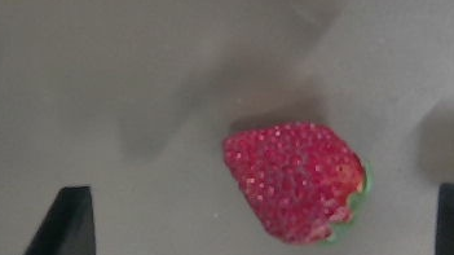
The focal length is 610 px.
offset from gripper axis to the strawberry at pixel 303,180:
0.4in to the right, 0.4in up.
